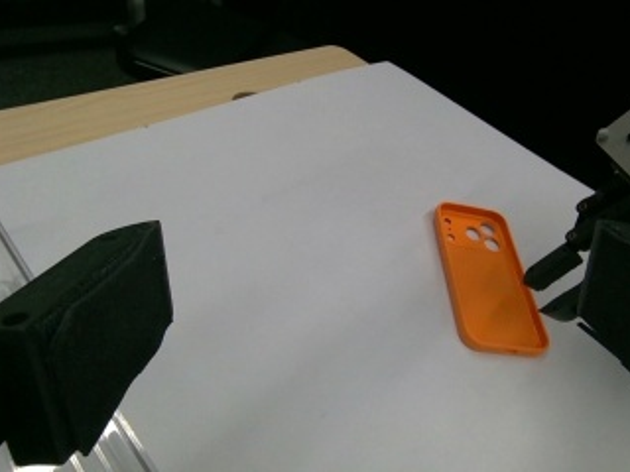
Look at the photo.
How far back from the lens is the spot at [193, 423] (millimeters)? about 242 millimeters
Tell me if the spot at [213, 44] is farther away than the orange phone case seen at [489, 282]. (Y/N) Y
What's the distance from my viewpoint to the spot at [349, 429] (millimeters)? about 256 millimeters
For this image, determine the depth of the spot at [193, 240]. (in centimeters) about 33.0 centimeters
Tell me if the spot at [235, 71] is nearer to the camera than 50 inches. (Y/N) Y
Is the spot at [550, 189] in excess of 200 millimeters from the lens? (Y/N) Y
